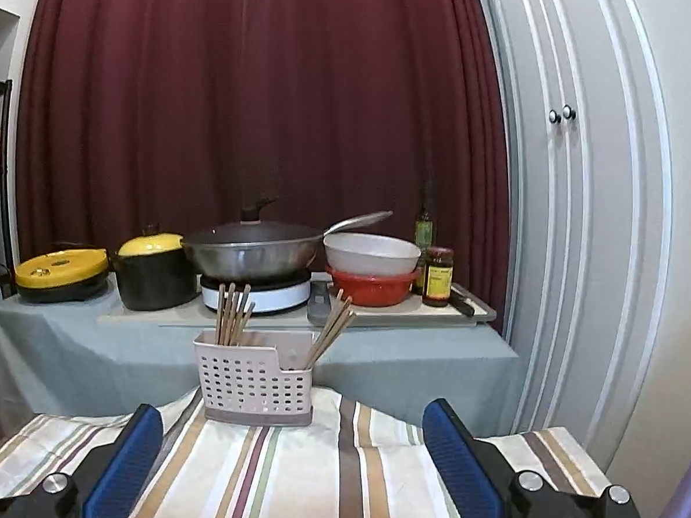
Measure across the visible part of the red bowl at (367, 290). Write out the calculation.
Physical size: about 16.6 cm
Opposite edges: (335, 286), (410, 288)
Size in pixels = sqrt((410 - 335)^2 + (288 - 286)^2) = 75 px
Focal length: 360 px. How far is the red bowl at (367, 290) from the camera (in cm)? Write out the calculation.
Depth = focal length * physical size / size in pixels = 360 * 16.6 / 75 = 79.7 cm
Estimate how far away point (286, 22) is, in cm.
87.3
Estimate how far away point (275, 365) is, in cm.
51.1
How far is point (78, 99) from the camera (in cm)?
100.2
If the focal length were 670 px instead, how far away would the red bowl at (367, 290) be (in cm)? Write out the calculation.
Depth = focal length * physical size / size in pixels = 670 * 16.6 / 75 = 148.3 cm
